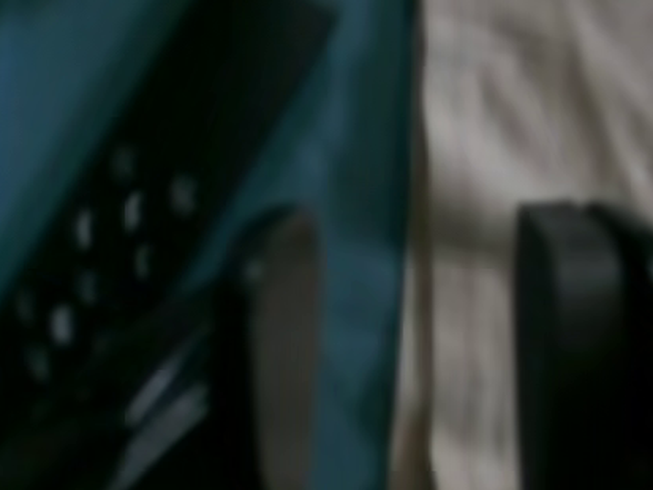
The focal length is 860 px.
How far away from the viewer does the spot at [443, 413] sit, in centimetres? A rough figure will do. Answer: Looks like 22 centimetres.
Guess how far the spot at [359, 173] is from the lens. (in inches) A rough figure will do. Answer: Roughly 10 inches from the viewpoint.
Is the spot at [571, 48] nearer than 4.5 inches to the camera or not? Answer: No.
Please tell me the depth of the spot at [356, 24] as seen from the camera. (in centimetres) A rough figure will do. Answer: Approximately 26 centimetres.
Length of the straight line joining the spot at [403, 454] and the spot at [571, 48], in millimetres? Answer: Just about 128 millimetres.
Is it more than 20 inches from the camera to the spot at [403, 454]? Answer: No.
